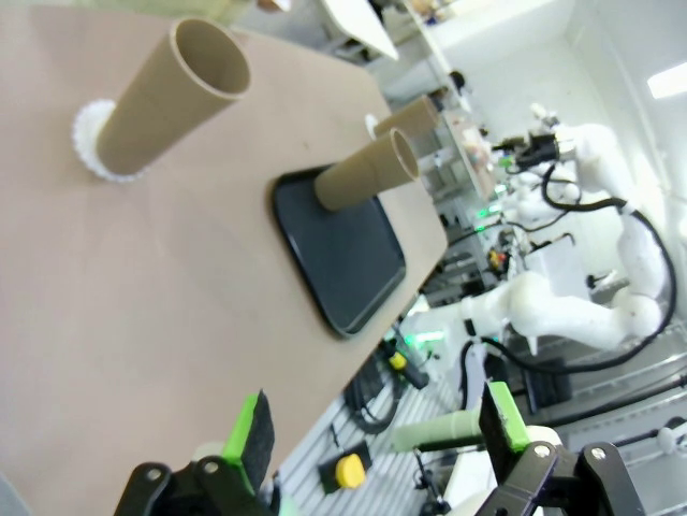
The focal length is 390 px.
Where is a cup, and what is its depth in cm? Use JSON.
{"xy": [384, 163], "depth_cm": 55.2}
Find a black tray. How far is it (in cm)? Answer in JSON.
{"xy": [347, 253], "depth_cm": 65.8}
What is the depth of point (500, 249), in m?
2.518
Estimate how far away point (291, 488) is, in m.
0.578
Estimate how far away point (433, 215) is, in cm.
113.9
